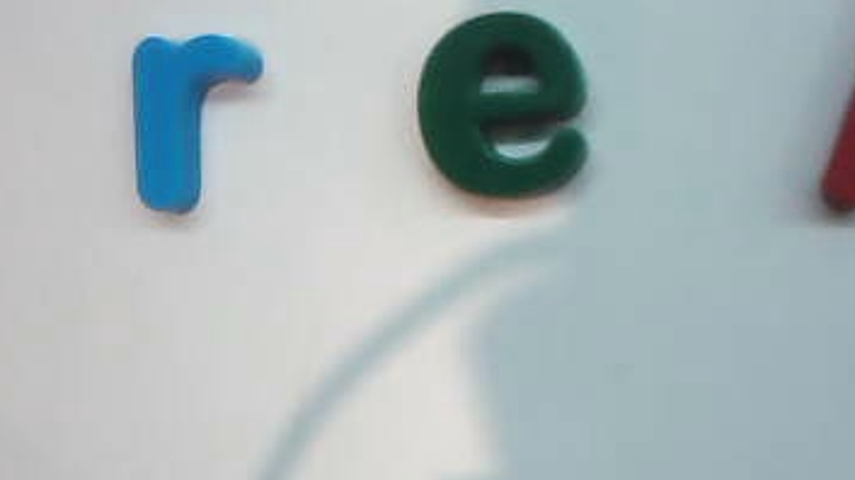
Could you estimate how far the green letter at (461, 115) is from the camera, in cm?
14.4 cm
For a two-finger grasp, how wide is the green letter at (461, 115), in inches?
0.8 in
